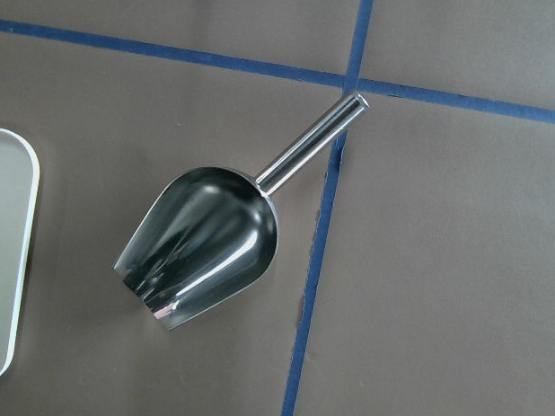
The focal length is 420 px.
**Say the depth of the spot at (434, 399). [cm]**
Roughly 34.5 cm from the viewpoint.

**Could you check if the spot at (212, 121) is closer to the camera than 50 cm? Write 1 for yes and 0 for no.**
1

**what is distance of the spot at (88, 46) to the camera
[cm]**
Somewhere near 34.5 cm.

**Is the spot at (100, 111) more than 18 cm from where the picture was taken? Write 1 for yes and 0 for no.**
1

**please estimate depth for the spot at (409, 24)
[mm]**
The camera is 329 mm from the spot at (409, 24).

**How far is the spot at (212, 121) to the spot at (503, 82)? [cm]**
~23.4 cm

